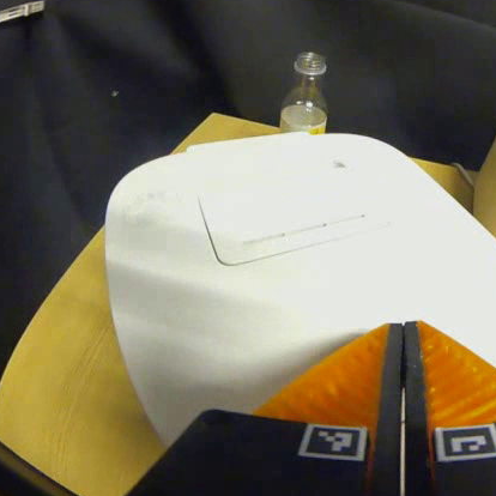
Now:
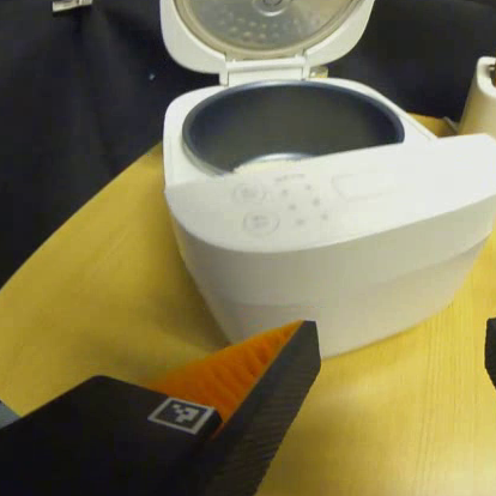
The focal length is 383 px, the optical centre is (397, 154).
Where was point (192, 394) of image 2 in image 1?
on the gripper
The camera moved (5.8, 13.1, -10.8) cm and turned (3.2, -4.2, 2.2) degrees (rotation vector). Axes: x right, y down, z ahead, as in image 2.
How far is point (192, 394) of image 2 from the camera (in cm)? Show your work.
Same point in image 1: it moves with the camera, so can't triangulate
Estimated depth ≈ 7.8 cm
